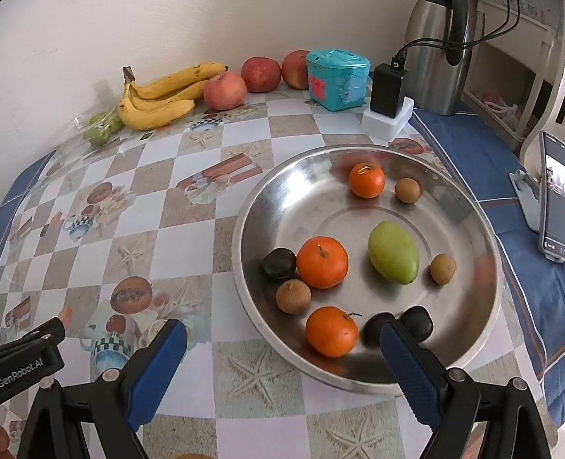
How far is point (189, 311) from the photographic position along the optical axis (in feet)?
0.65

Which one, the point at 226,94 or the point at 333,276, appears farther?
the point at 226,94

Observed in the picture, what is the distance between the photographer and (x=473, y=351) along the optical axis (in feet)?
0.41

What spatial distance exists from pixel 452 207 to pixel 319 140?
18.1 cm

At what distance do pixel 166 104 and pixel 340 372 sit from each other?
47.3 cm

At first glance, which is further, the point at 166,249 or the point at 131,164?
the point at 131,164

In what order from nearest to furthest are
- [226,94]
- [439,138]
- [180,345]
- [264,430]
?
[180,345] < [264,430] < [439,138] < [226,94]

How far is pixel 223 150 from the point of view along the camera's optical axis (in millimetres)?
318

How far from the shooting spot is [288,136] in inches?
12.71

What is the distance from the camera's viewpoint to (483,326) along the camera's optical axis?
5.32 inches

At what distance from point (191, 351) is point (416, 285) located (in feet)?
0.64

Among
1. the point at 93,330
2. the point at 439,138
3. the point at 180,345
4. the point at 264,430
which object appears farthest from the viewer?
the point at 439,138

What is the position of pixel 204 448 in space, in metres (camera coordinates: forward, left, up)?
(0.127, 0.058, -0.158)

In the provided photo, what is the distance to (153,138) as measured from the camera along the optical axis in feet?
1.20

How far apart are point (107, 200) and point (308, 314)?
309 millimetres

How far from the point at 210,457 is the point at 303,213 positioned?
8.97 inches

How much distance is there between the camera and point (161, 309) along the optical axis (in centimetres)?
19.9

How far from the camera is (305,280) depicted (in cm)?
18.6

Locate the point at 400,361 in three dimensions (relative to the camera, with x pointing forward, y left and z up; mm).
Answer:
(82, -47, -51)

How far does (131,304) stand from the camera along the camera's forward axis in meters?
0.20

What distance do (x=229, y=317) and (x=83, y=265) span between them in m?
0.21

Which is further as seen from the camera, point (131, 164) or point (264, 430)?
point (131, 164)

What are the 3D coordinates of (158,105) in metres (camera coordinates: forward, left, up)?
(0.390, 0.226, 0.235)
